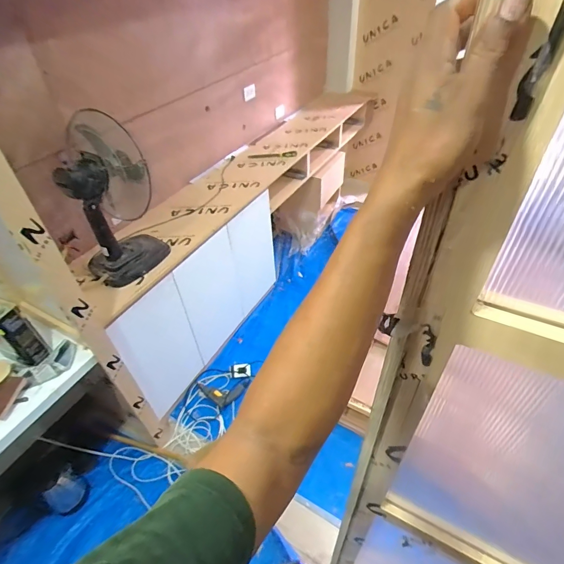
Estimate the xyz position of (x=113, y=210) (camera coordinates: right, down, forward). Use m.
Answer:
(-0.703, -0.297, 1.508)

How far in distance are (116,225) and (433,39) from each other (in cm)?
170.3

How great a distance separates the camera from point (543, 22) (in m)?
0.23

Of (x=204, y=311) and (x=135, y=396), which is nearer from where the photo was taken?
(x=135, y=396)

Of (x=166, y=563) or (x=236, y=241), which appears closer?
(x=166, y=563)

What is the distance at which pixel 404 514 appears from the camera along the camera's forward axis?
83.2 centimetres

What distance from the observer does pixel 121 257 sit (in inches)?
62.13

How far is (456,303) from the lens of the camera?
38.5 centimetres

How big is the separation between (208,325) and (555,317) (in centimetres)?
183.4

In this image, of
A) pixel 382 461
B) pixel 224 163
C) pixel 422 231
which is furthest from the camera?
pixel 224 163

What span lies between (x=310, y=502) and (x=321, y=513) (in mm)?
69

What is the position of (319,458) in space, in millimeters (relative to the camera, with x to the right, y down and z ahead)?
(184, 857, 1762)

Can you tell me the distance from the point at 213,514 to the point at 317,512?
5.681 feet

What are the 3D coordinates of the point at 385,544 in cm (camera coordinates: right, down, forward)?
(37.0, 94.2, 129.9)

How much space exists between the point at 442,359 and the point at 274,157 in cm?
205.2

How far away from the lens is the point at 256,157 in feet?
7.59

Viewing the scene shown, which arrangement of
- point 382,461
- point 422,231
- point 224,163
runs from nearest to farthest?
point 422,231 < point 382,461 < point 224,163

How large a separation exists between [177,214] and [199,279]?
0.36 metres

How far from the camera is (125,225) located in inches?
69.41

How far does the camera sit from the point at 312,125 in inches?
107.23

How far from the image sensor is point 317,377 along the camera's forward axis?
31.1cm

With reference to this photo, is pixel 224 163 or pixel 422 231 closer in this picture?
pixel 422 231

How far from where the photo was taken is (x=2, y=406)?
1160mm
